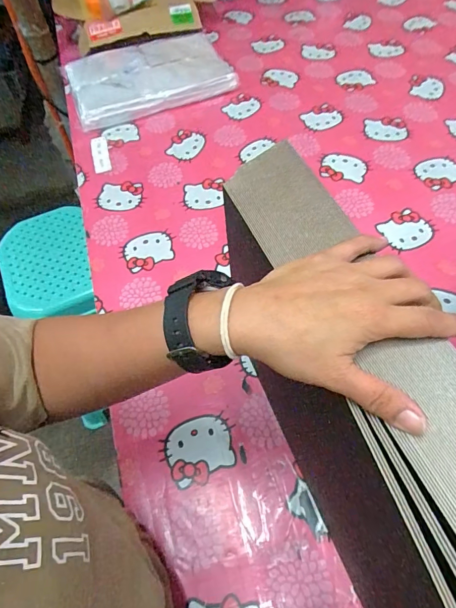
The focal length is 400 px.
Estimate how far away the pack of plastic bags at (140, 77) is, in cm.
86.9
